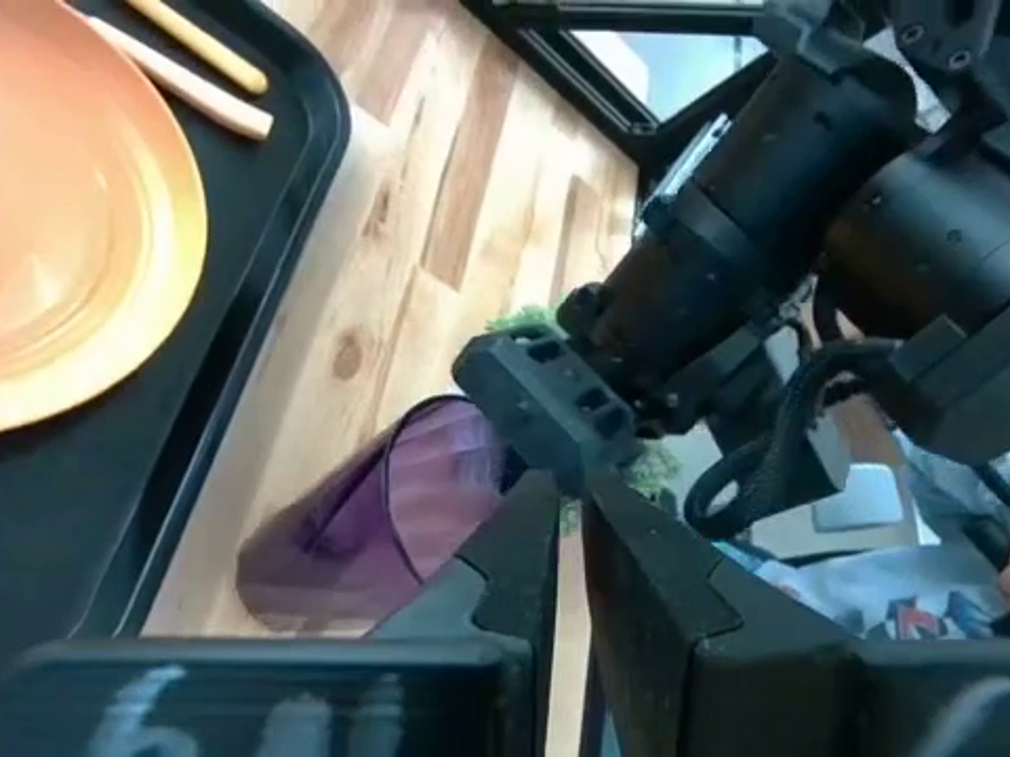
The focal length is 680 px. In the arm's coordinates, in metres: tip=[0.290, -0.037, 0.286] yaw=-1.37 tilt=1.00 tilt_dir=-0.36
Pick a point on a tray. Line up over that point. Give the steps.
Tray: pixel (11, 528)
Where the gripper would land: (128, 637)
Gap right in the image ≈ -0.059 m
Gap up in the image ≈ 0.042 m
Image right, in the arm's axes = (cos(yaw), sin(yaw)) = (cos(-1.37), sin(-1.37)) = (0.199, -0.980)
Image up, in the arm's axes = (-sin(yaw), cos(yaw)) = (0.980, 0.199)
Move = gap right × image right + gap up × image up = -0.059 × (0.199, -0.980) + 0.042 × (0.980, 0.199) = (0.029, 0.066) m
Target = tip + move = (0.290, -0.037) + (0.029, 0.066) = (0.319, 0.029) m
Distance to move = √(0.029² + 0.066²) = 0.072 m
Lined up before moving (within 0.02 m)? 0.072 ≥ 0.02, so no
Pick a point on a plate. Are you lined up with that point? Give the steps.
Plate: pixel (19, 196)
Where the gripper would land: (128, 637)
Gap right in the image ≈ -0.100 m
Gap up in the image ≈ 0.201 m
Image right, in the arm's axes = (cos(yaw), sin(yaw)) = (cos(-1.37), sin(-1.37)) = (0.199, -0.980)
Image up, in the arm's axes = (-sin(yaw), cos(yaw)) = (0.980, 0.199)
Move = gap right × image right + gap up × image up = -0.100 × (0.199, -0.980) + 0.201 × (0.980, 0.199) = (0.177, 0.138) m
Target = tip + move = (0.290, -0.037) + (0.177, 0.138) = (0.467, 0.101) m
Distance to move = √(0.177² + 0.138²) = 0.224 m
Lined up (within 0.02 m)? 0.224 ≥ 0.02, so no
